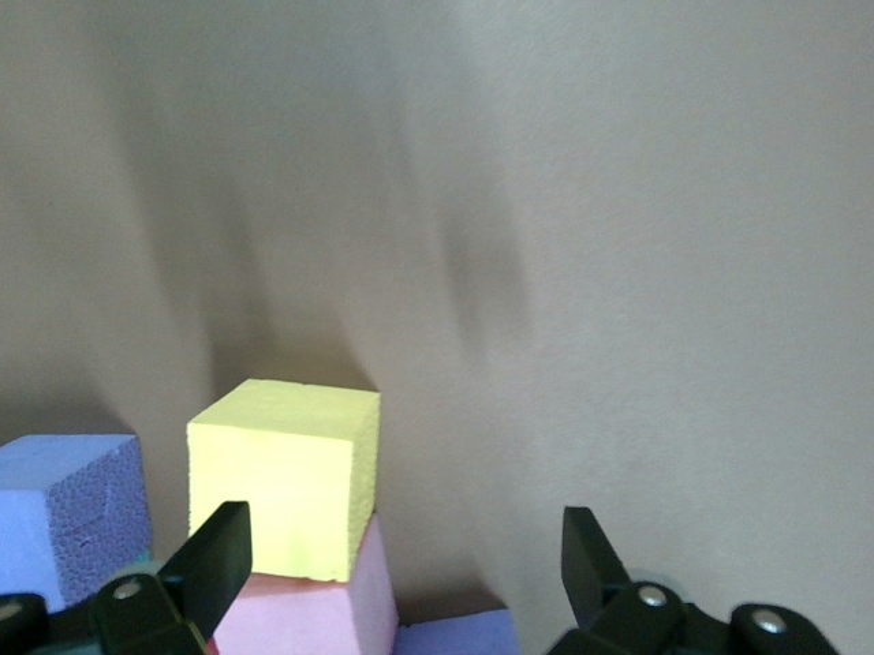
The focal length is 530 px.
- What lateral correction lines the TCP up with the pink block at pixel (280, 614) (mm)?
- 53 mm left or so.
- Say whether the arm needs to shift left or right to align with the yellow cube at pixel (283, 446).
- Going by the photo, left.
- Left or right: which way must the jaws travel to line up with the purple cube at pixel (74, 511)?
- Going by the photo, left.
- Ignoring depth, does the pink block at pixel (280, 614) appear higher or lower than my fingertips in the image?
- In the image, the pink block at pixel (280, 614) appears lower than the fingertips.
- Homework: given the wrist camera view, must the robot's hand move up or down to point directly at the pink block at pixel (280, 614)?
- Down, toward the pink block at pixel (280, 614).
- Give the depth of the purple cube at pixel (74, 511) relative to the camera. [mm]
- About 221 mm from the camera.
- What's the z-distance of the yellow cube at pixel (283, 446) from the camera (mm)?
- I'd estimate 193 mm.
